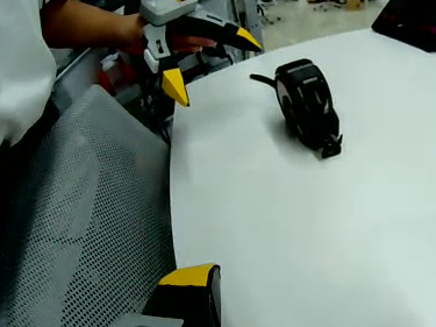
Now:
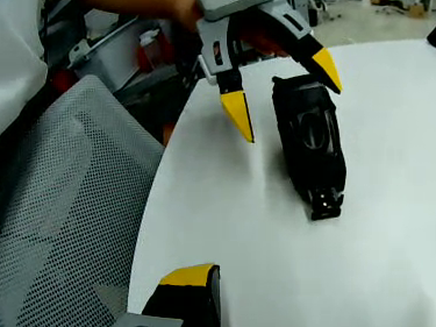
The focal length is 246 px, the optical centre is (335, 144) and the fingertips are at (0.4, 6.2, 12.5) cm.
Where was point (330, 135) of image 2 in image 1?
[326, 96]
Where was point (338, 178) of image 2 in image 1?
[334, 127]
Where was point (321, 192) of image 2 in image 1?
[324, 138]
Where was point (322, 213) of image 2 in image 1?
[329, 151]
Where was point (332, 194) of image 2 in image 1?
[333, 138]
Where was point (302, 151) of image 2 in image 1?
[304, 113]
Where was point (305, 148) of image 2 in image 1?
[305, 110]
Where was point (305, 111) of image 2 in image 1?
[306, 81]
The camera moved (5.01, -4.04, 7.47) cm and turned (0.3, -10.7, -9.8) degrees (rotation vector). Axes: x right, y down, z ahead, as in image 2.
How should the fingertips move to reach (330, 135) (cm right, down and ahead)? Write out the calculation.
In image 1: (326, 96)
Lens distortion: small
Without the rotation = (326, 96) rotated by (-0.3, 10.7, 9.8) degrees = (380, 100)
Shift in x = 380 - 330 = 50 px
Pixels from centre = 380 - 335 = 45 px
Depth = (focal length × move right - pixels from centre × move ahead) / shift = (246 × 5.01 - 45 × 7.47) / 50 = (1232.46 - 336.15) / 50 = 896.31 / 50 = 17.9 cm
Right of the camera = (x - centre x) × depth / focal length = (330 - 335) × 17.9 / 246 = -0.4 cm
Down from the camera = (y - centre y) × depth / focal length = (135 - 144) × 17.9 / 246 = -0.7 cm
From the fingertips = (right, down, depth) - fingertips = (-0.4, -0.7, 17.9) - (0.4, 6.2, 12.5) = (-0.8, -6.9, 5.4) cm
Between the fingers? no
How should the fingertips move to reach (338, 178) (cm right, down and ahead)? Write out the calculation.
In image 1: (334, 127)
Lens distortion: small
Without the rotation = (334, 127) rotated by (-0.3, 10.7, 9.8) degrees = (383, 132)
Shift in y = 132 - 178 = -46 px
Pixels from centre = 132 - 144 = -12 px
Depth = (focal length × move down - pixels from centre × move ahead) / shift = (246 × (-4.04) - (-12) × 7.47) / (-46) = (-993.84 - (-89.64)) / (-46) = -904.2 / (-46) = 19.7 cm
Right of the camera = (x - centre x) × depth / focal length = (338 - 335) × 19.7 / 246 = 0.2 cm
Down from the camera = (y - centre y) × depth / focal length = (178 - 144) × 19.7 / 246 = 2.7 cm
From the fingertips = (right, down, depth) - fingertips = (0.2, 2.7, 19.7) - (0.4, 6.2, 12.5) = (-0.2, -3.5, 7.2) cm
Between the fingers? no
